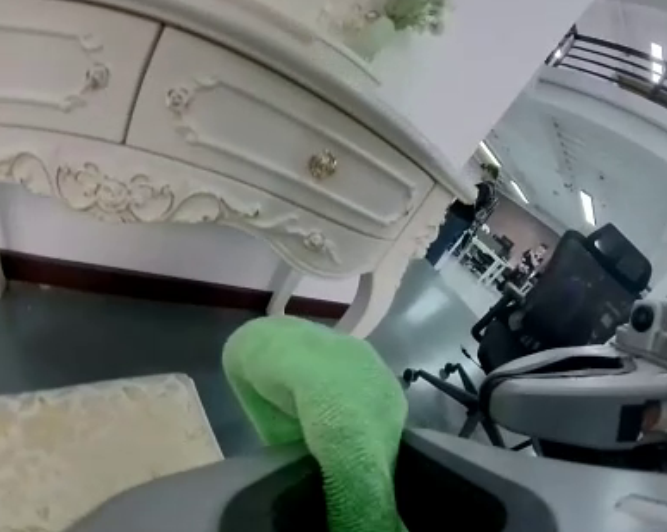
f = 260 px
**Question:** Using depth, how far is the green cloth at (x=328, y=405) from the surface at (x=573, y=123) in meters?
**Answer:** 4.030m

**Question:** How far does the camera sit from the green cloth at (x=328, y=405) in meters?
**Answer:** 0.075m

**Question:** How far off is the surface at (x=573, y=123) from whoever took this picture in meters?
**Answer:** 2.221m

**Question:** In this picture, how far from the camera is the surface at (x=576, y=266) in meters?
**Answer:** 0.900m

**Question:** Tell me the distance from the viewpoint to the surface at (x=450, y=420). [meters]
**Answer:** 1.007m

